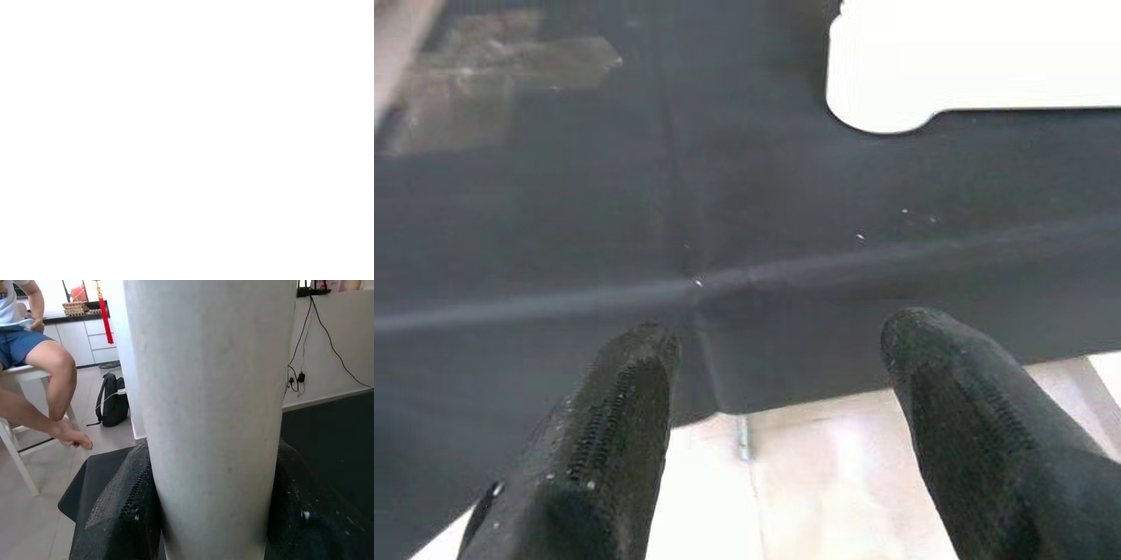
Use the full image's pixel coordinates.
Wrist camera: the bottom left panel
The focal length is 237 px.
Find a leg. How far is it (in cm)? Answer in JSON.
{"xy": [216, 396], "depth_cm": 5.1}
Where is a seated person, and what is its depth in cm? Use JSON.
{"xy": [41, 356], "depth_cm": 95.6}
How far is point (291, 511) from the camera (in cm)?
5.8
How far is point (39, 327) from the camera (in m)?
1.097
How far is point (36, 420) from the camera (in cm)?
103.3
